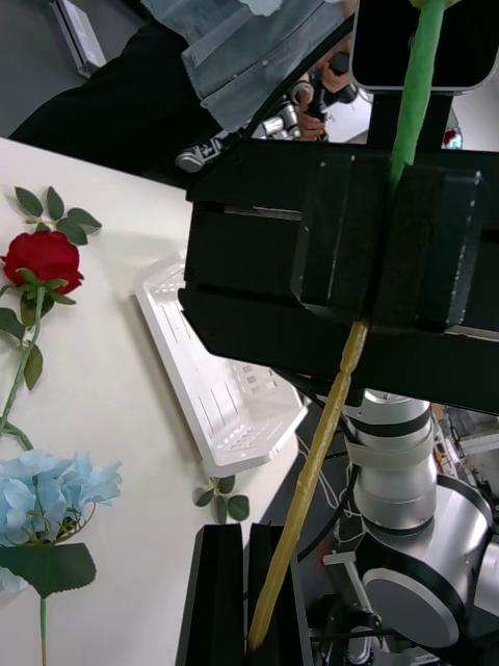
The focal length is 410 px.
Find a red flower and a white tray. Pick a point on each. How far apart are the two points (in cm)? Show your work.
Red flower: at (46, 255), depth ≈ 46.3 cm
White tray: at (233, 417), depth ≈ 80.6 cm
Gap in the image plane ≈ 32.6 cm
Depth gap = 80.6 − 46.3 = 34.3 cm
Distance = √(gap in the image plane² + depth gap²) = √(32.6² + 34.3²) = 47.3 cm
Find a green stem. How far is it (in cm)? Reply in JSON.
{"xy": [41, 292], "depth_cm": 47.8}
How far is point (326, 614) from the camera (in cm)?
216.3
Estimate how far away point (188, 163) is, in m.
2.231
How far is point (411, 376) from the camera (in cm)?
11.2
